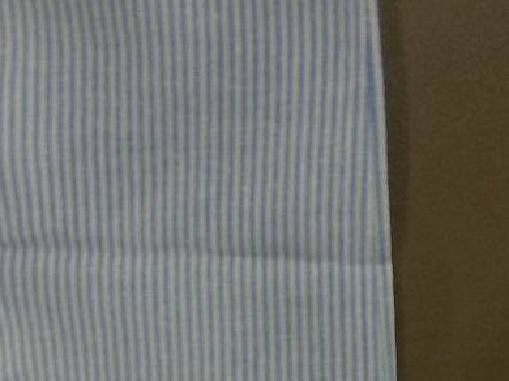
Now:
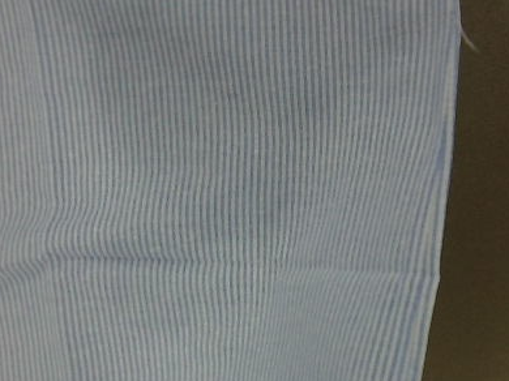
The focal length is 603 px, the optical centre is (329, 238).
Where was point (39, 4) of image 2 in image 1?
out of view
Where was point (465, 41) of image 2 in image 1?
out of view
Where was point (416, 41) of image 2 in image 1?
out of view
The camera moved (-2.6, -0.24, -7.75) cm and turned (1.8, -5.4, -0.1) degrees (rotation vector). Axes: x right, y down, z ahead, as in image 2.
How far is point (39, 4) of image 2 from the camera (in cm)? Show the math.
In image 1: out of view, so can't triangulate
Depth by eye ≈ 22.2 cm
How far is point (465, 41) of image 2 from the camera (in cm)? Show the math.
In image 1: out of view, so can't triangulate
Depth by eye ≈ 20.8 cm
